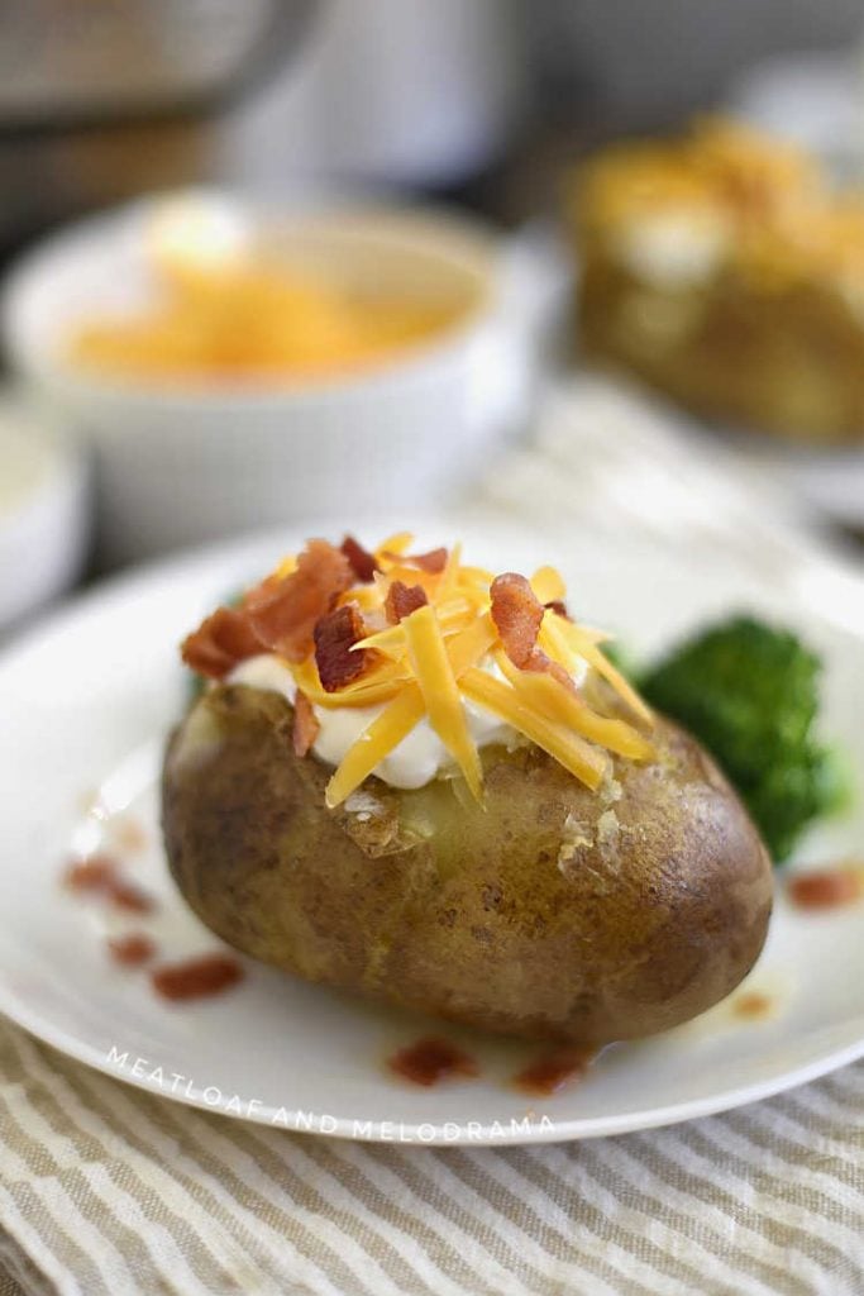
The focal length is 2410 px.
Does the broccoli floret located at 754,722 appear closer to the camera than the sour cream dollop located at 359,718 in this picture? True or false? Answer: False
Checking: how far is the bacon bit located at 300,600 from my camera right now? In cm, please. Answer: 45.2 cm
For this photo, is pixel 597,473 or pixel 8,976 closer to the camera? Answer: Pixel 8,976
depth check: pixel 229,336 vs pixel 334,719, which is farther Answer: Pixel 229,336
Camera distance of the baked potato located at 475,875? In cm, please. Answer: 42.6 cm
